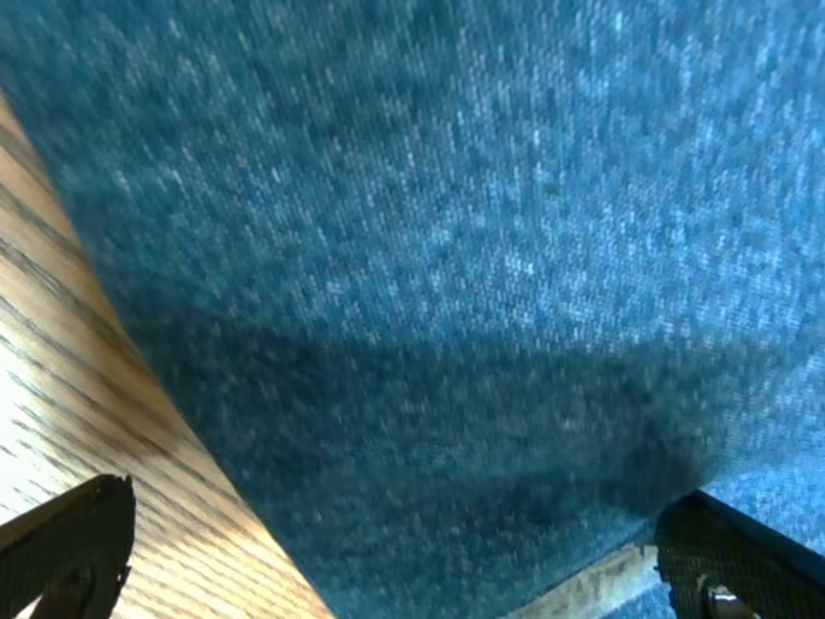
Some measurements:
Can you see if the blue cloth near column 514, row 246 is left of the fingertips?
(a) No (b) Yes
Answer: (a)
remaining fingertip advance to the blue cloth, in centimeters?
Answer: 1.9 centimetres
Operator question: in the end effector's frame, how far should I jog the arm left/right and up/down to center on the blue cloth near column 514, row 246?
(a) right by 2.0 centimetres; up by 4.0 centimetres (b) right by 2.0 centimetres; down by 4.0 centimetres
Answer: (a)
